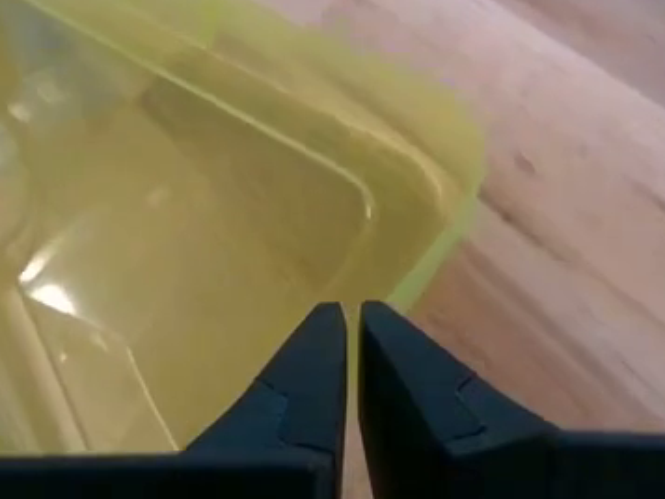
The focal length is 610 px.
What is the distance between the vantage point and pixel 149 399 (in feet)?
0.461

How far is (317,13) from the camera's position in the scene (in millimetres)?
179

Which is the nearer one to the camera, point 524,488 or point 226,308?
point 524,488

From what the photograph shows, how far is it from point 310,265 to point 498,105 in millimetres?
64

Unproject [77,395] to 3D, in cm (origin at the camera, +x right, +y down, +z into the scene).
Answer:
(-6.2, 3.5, 14.3)

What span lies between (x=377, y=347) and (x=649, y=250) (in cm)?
8.7

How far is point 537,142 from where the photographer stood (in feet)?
0.502

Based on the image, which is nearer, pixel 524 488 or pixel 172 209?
pixel 524 488

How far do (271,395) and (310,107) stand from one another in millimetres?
109

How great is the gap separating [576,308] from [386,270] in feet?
0.140

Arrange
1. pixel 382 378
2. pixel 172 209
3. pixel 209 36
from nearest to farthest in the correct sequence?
pixel 382 378, pixel 172 209, pixel 209 36

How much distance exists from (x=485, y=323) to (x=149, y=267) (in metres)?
0.083

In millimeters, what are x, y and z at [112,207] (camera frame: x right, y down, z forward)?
(-60, -11, 160)

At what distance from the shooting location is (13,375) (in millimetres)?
146

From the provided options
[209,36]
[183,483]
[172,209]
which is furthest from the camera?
[209,36]

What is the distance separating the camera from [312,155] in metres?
0.158

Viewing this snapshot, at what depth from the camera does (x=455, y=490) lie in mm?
55

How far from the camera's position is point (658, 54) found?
0.156 m

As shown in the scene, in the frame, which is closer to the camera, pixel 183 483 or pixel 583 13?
pixel 183 483

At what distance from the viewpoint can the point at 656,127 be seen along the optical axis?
0.149m

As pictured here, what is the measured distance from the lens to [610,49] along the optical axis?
6.24 inches

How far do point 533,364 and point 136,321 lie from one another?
0.093m

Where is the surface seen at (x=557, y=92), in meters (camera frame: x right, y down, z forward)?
(0.057, -0.040, 0.157)
